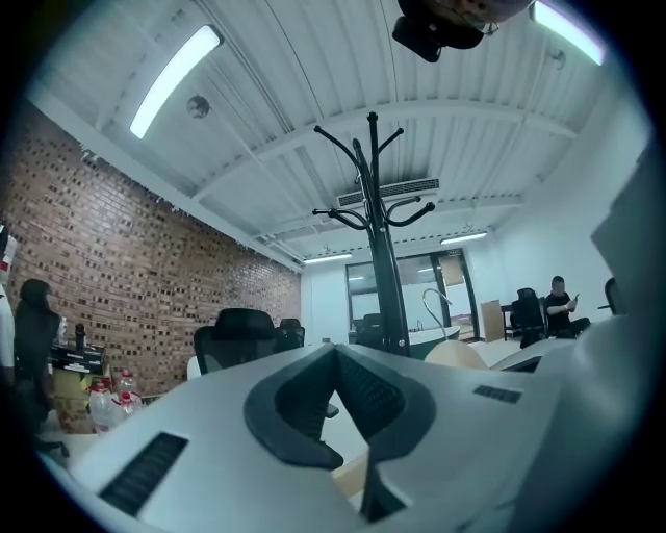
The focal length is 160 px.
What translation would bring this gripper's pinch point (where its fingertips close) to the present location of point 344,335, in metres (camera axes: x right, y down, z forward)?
(0.452, 2.882, 5.639)

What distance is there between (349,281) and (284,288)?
2.73 metres

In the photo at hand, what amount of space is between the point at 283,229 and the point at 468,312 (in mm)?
7245

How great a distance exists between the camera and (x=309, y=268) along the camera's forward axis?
710.7 centimetres

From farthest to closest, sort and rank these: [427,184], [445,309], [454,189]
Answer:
[445,309]
[454,189]
[427,184]

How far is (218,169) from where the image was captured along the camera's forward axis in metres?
2.43

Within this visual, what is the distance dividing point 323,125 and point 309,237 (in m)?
3.67

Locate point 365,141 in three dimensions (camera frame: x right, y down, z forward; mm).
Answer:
(546, -1989, 2247)

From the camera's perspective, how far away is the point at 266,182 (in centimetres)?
294.7

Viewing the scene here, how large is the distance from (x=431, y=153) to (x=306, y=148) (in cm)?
228.9

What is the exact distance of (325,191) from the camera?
3.34 metres

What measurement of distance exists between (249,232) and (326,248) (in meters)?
2.43

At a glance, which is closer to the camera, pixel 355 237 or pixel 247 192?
pixel 247 192

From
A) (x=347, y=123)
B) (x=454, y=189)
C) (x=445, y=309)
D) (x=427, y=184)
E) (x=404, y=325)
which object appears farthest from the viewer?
(x=445, y=309)

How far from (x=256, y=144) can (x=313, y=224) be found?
7.203 ft

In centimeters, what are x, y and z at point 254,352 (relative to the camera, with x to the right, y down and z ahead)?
(-61.0, 72.0, 105.1)

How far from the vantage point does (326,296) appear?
6490 millimetres

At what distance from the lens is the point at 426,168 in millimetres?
2691

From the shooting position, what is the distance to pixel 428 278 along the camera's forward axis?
580.9 centimetres

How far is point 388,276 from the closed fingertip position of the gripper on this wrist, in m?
0.38

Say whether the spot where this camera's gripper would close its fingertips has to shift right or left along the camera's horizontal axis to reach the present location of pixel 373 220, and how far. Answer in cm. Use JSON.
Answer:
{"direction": "right", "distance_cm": 12.7}

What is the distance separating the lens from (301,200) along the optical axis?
3.58 metres

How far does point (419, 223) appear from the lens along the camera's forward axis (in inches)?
184.72

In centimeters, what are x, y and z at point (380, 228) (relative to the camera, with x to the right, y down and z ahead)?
(15.5, -10.4, 50.2)

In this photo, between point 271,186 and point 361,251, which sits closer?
point 271,186

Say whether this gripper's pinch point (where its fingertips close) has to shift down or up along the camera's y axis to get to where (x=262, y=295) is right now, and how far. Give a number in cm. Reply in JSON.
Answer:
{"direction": "down", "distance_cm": 101.1}

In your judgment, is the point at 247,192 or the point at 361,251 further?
the point at 361,251
